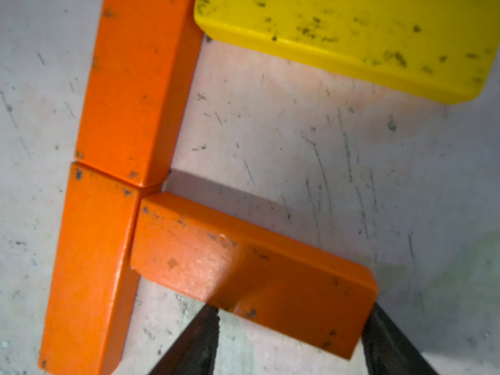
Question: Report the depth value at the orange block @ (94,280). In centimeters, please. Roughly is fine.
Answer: 9

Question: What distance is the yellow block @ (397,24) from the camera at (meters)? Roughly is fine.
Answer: 0.07

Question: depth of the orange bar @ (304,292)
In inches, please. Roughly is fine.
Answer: 3

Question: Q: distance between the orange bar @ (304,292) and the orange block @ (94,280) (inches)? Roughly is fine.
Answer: 3

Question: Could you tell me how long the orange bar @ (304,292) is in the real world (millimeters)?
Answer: 88

